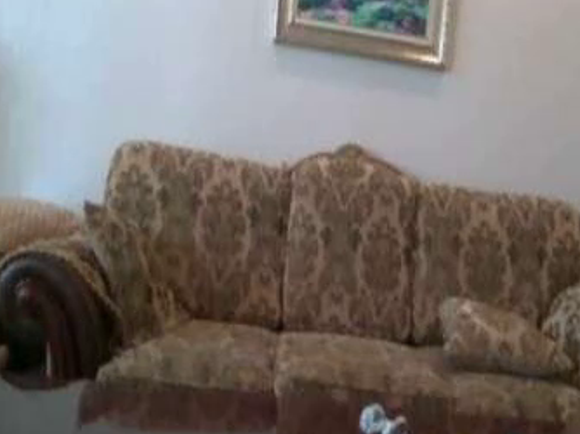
Input: At what distance from the camera does the surface at 566,391 appear in metres? Roughly is fine. Digits only.
Output: 1.8
Input: At what distance from the camera does the surface at 294,44 appear in metres? Roughly is fine. Digits only.
Output: 2.7
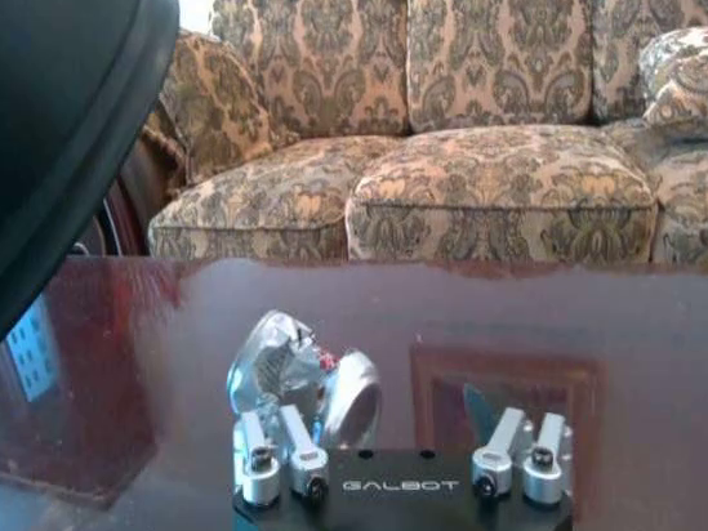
Input: At what distance from the camera does the surface at 128,342 appear in metres? Roughly is fine. Digits only.
Output: 0.4
Input: At what distance from the camera does the surface at 222,188 appear in metres? Roughly is fine. Digits only.
Output: 1.0
